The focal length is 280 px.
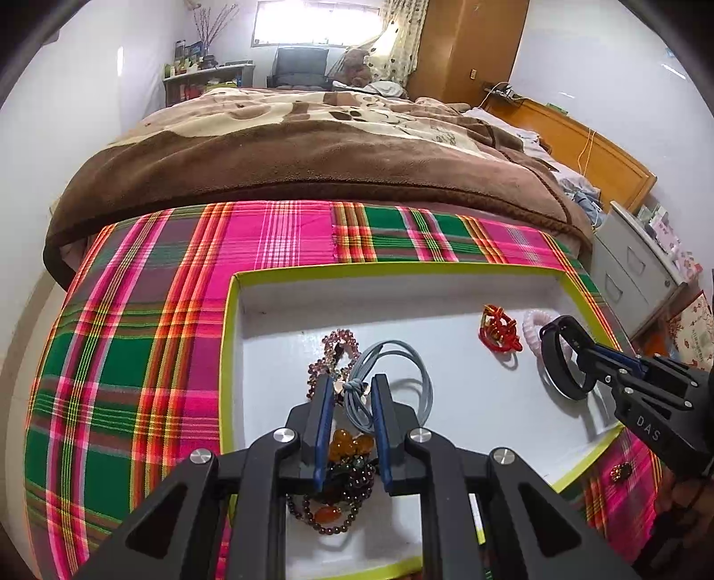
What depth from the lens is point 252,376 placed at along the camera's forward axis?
13.8 centimetres

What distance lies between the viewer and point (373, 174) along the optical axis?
0.52m

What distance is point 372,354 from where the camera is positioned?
15.0 centimetres

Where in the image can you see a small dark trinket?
(623, 471)

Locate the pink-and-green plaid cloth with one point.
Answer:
[134, 321]

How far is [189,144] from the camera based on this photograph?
0.45 meters

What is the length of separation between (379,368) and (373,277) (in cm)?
5.4

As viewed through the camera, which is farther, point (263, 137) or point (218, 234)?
point (263, 137)

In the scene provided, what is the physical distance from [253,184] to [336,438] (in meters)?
0.49

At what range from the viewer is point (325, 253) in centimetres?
20.9

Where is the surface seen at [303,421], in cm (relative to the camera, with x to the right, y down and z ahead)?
(-1.7, 3.6, 8.5)

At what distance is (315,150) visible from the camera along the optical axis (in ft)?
1.67

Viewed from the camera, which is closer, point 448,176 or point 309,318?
point 309,318

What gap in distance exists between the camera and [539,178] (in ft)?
2.42

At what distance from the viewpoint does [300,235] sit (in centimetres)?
21.8

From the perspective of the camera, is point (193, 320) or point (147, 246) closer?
point (193, 320)

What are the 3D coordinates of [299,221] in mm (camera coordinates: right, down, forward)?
(-48, -79, 230)

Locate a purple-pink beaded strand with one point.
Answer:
[332, 352]

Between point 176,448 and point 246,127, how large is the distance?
0.67 m

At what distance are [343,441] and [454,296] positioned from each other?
5.12 inches
